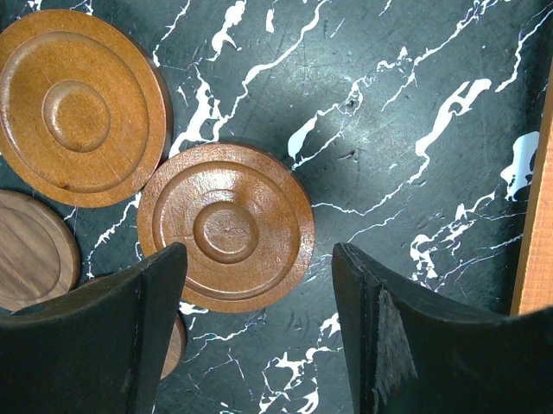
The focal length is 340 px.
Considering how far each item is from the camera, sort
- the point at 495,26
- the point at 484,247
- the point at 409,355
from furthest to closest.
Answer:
the point at 484,247 > the point at 495,26 > the point at 409,355

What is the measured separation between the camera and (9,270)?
23.1cm

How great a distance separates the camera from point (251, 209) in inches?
7.96

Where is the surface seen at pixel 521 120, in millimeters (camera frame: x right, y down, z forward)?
(135, -50, 185)

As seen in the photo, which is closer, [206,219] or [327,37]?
[327,37]

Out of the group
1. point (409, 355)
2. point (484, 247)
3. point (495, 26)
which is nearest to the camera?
point (409, 355)

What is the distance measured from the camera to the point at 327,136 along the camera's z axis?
196 mm

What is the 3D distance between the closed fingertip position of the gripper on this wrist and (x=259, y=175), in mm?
58

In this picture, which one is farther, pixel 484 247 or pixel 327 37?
pixel 484 247

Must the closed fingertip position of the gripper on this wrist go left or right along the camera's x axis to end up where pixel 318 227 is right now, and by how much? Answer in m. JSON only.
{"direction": "right", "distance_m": 0.034}

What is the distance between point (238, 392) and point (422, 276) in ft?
0.523

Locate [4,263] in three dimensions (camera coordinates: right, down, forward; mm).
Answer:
(-187, 37, 230)

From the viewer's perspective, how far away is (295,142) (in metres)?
0.199

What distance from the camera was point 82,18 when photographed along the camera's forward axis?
0.178 metres

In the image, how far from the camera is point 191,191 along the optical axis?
201 mm

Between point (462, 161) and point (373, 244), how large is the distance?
7.0 centimetres

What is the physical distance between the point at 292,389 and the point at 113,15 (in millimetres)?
269

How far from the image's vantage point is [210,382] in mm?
253

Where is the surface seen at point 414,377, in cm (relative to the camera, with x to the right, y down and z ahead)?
(2.8, 3.4, 6.8)

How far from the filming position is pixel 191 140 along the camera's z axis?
0.203 metres

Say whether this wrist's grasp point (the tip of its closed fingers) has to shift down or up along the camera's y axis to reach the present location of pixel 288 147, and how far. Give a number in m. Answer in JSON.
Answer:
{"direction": "up", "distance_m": 0.053}

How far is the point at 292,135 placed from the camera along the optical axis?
7.78 inches

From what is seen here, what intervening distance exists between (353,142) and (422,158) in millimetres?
40

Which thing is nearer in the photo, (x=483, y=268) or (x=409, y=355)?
(x=409, y=355)

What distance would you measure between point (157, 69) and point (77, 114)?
5.6cm

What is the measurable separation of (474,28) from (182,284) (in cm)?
19.3

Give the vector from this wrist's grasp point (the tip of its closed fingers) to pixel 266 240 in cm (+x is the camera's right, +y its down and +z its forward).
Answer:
(0.2, 0.1, 5.8)
